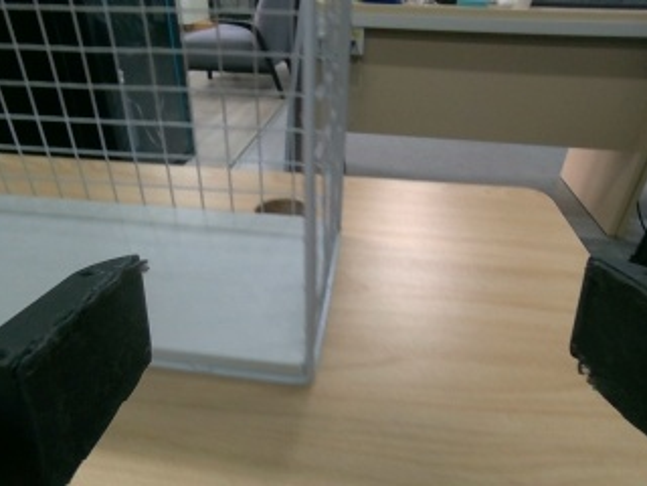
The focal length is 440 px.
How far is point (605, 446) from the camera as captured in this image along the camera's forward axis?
0.219m

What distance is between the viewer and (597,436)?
0.224 metres

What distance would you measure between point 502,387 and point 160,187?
0.376 meters

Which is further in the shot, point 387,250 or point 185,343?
point 387,250

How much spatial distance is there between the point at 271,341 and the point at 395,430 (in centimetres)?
8.6

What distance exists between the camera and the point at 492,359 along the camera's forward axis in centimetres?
26.8

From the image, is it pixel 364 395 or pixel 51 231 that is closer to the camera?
pixel 364 395

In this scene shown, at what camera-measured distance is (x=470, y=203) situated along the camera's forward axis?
441 mm

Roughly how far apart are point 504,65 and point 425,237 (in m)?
1.219

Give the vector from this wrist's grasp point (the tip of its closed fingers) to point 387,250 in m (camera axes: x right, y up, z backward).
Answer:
(0.045, 0.001, -0.259)

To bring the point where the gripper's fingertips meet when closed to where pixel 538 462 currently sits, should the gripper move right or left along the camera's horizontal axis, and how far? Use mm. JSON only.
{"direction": "right", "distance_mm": 96}

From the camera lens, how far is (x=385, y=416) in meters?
0.236

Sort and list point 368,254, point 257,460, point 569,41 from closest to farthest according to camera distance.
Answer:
point 257,460 < point 368,254 < point 569,41

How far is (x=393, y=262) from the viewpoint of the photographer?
357 mm

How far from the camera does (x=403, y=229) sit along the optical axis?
1.309 ft

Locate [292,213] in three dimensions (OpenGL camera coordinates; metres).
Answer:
(-0.029, 0.028, -0.413)

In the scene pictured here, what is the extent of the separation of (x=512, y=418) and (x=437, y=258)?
15.0 cm

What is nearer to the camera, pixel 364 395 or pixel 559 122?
pixel 364 395

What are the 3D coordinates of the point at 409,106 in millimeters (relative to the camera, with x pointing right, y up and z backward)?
(288, 458, -1472)

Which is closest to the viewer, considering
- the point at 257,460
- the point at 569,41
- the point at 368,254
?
the point at 257,460

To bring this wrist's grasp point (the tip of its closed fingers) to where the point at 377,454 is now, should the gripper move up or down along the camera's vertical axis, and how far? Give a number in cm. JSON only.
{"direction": "down", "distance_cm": 9.8}

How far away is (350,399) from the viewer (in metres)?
0.244

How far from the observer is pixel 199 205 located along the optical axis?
0.435 metres

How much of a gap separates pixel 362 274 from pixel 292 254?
57mm

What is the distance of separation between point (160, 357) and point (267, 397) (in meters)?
0.069

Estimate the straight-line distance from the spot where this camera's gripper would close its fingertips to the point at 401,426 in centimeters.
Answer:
15.2

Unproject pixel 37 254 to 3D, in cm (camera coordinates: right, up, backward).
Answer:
(-22.5, -0.9, -34.3)
